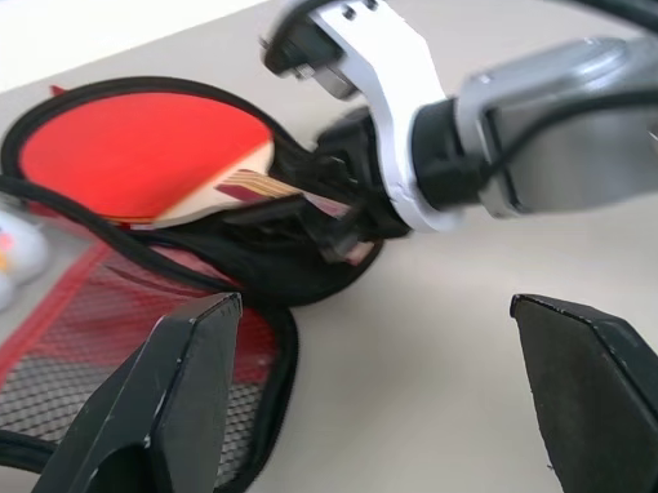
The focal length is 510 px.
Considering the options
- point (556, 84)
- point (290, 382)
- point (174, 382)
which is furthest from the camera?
point (290, 382)

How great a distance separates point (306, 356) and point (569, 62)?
0.17 metres

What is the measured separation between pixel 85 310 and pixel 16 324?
36mm

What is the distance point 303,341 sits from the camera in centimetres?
26.1

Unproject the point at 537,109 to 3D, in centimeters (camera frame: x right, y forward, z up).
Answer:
(7.0, 17.1, 4.6)

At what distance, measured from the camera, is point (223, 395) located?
0.09 metres

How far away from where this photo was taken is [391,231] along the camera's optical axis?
232 mm

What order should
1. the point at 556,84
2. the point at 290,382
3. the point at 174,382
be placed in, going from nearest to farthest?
the point at 174,382, the point at 556,84, the point at 290,382

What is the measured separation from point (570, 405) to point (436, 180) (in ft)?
0.43

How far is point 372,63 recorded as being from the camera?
19.2 centimetres

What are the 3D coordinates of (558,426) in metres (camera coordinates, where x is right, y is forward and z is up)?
(0.038, 0.083, -0.030)

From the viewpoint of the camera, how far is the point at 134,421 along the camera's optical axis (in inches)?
2.39

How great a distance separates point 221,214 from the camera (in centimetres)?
28.9

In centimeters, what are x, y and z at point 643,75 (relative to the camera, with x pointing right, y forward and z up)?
(9.7, 15.7, 5.3)

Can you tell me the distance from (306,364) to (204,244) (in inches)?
3.42

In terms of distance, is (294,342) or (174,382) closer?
(174,382)

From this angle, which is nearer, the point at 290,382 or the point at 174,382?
the point at 174,382

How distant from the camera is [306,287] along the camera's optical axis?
273 millimetres

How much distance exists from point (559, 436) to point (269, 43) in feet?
0.53

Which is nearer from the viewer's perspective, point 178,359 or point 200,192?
point 178,359

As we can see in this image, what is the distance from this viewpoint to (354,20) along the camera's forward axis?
192mm

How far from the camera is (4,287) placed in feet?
0.83

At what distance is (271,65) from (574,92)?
10.6cm
